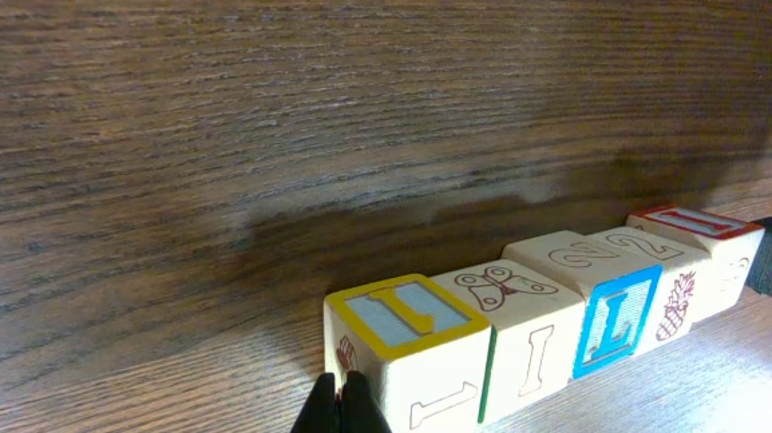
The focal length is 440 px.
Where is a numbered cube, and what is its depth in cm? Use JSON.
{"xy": [613, 275], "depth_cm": 11.7}
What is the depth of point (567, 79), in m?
0.123
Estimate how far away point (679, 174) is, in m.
0.166
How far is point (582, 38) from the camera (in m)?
0.121
